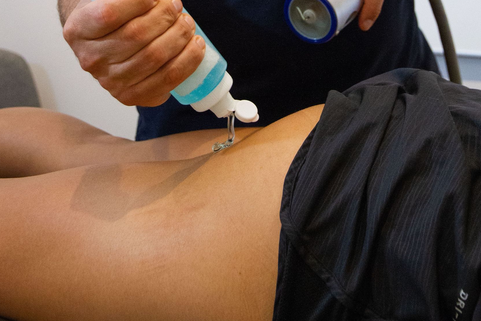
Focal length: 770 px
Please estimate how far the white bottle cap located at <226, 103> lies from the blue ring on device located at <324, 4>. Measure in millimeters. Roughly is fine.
133 mm
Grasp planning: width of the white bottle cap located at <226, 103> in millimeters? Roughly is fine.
32 mm
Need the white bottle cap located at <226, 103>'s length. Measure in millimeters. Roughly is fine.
54 mm
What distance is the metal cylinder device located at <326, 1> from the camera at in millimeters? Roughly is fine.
674 mm
